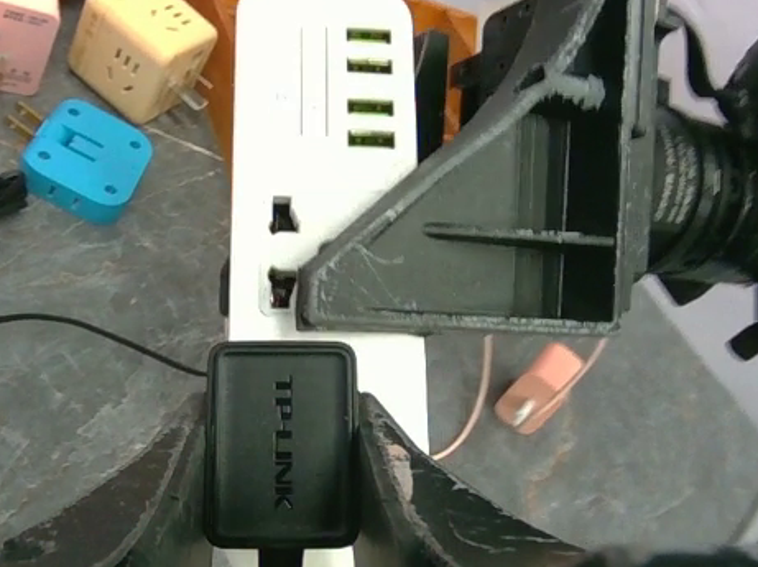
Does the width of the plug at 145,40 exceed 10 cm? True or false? False
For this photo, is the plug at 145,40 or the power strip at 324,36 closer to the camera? power strip
